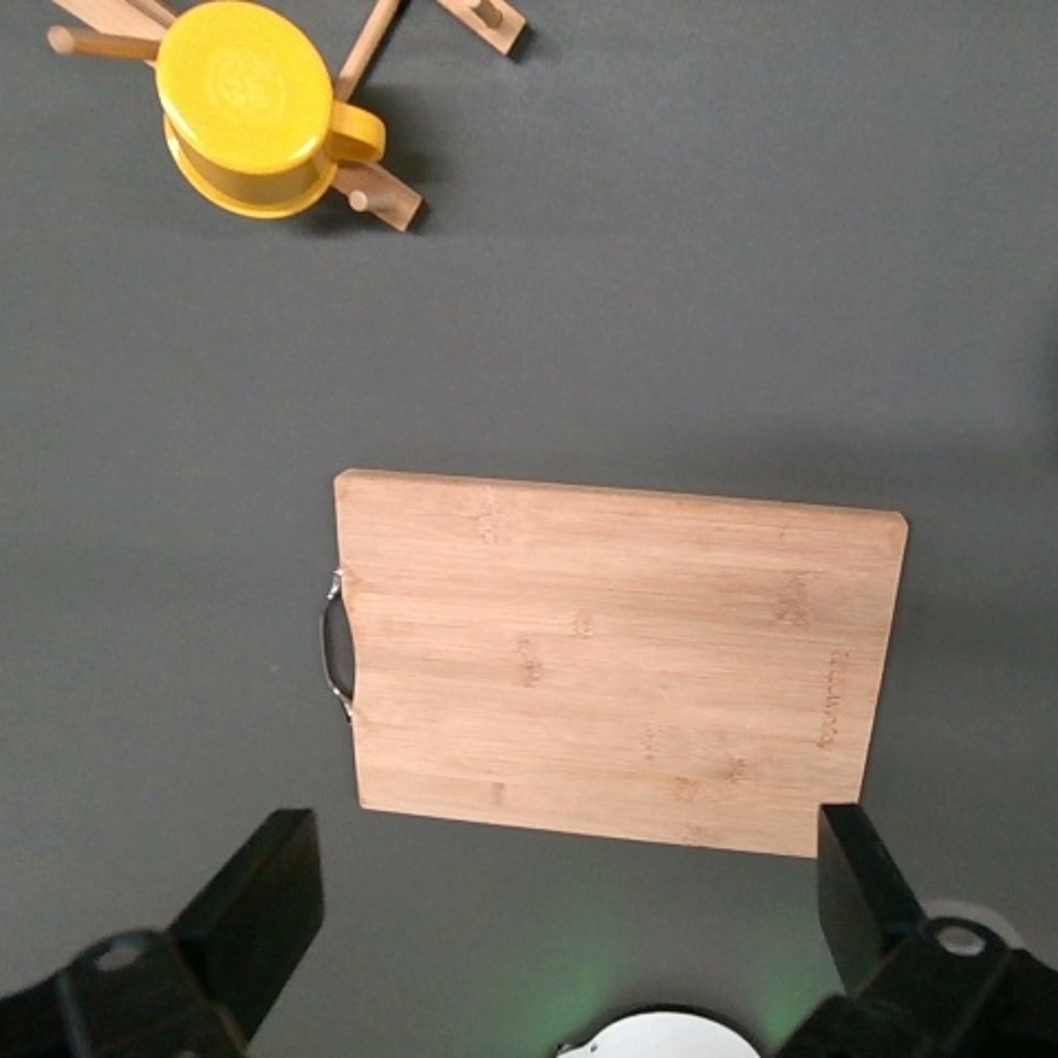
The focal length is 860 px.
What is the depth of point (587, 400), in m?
0.480
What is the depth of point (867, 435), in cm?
47.2
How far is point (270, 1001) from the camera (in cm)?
13.0
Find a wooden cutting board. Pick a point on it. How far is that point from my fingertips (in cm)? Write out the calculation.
Where the fingertips would meet: at (572, 861), depth ≈ 16.4 cm
Wooden cutting board: at (651, 666), depth ≈ 51.8 cm
Ahead = object depth - fingertip depth = 51.8 - 16.4 = 35.4 cm
Right of the fingertips ≈ 2.6 cm
Down from the fingertips ≈ 1.5 cm
Total distance = √(ahead² + right² + down²) = √(35.4² + 2.6² + 1.5²) = 35.5 cm
